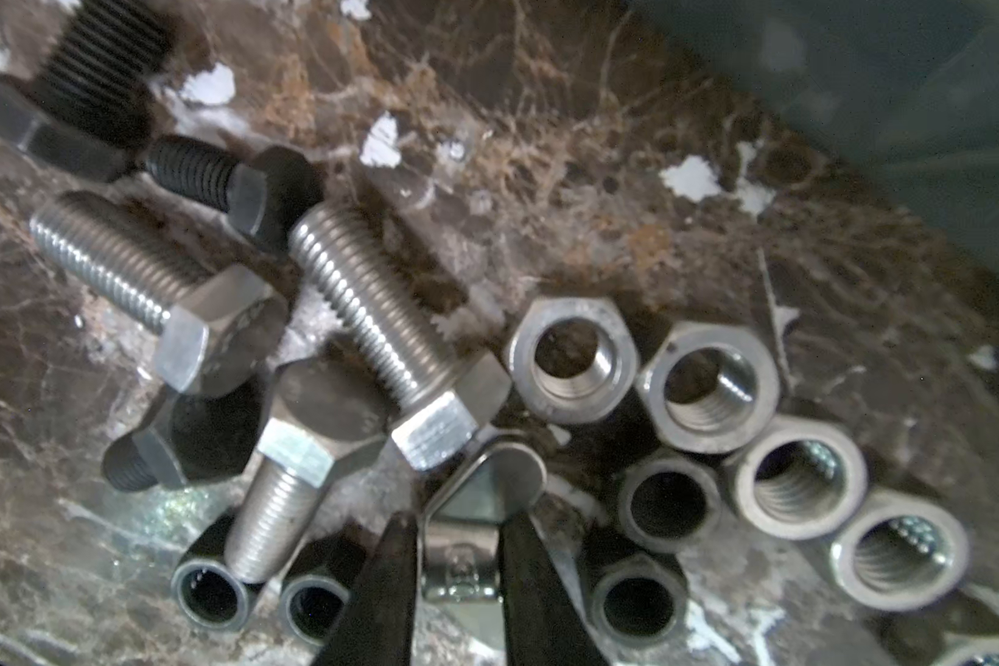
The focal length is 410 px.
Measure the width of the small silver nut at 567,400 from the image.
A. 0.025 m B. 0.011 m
A. 0.025 m
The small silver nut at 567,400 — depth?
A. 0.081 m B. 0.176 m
A. 0.081 m
